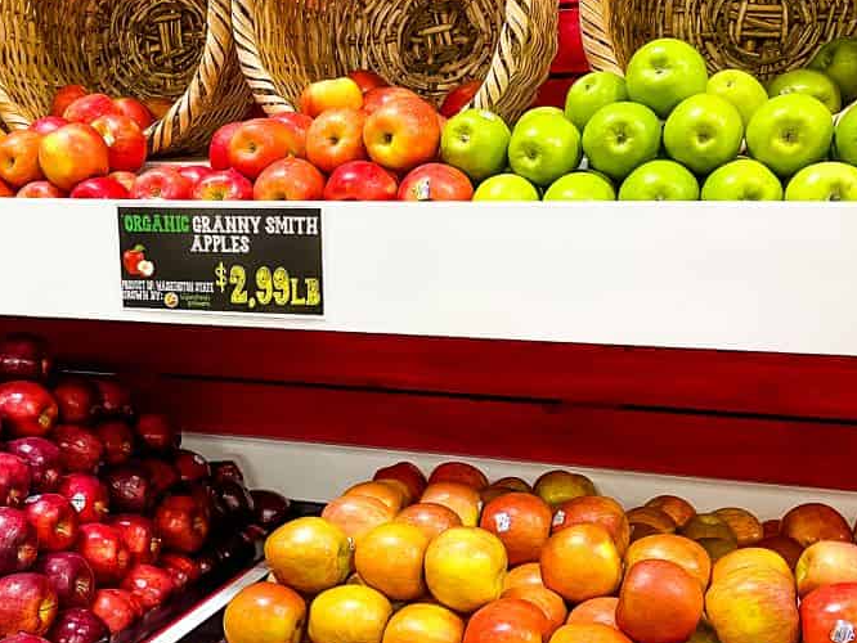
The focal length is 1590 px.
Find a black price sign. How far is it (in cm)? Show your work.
Pixel: (221, 259)
Endpoints: (121, 255), (321, 264)
Size in pixels = sqrt((321 - 121)^2 + (264 - 255)^2) = 200 px
Actual size: about 16.8 cm
Depth = focal length * actual size / size in pixels = 1590 * 16.8 / 200 = 133.6 cm
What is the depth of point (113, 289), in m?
1.40
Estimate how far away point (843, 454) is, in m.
1.57
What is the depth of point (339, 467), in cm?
179.8
